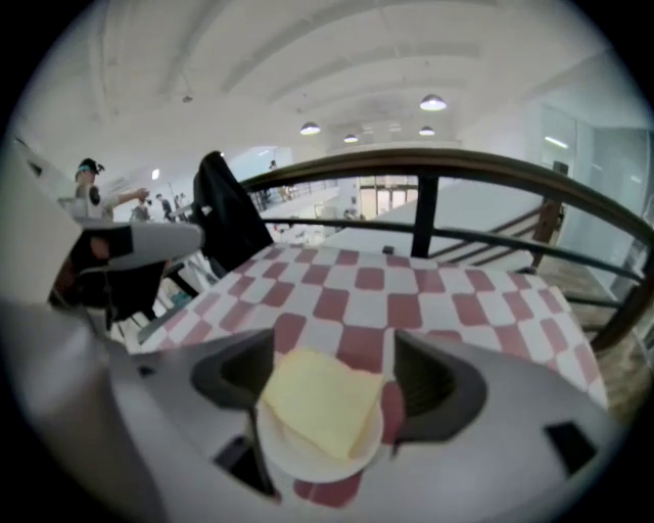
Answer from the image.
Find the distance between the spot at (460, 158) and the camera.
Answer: Looking through the camera, the spot at (460, 158) is about 27.2 cm away.
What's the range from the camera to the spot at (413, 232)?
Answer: The spot at (413, 232) sits 45.2 cm from the camera.
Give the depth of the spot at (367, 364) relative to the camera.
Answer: The spot at (367, 364) sits 19.8 cm from the camera.
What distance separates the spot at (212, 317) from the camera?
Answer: The range from the camera to the spot at (212, 317) is 30.8 cm.
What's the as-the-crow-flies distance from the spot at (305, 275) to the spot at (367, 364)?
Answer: In the real scene, the spot at (305, 275) and the spot at (367, 364) are separated by 26.8 cm, point to point.
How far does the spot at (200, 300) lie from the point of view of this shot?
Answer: In this image, the depth of the spot at (200, 300) is roughly 36.2 cm.
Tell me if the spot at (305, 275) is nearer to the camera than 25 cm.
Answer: No.
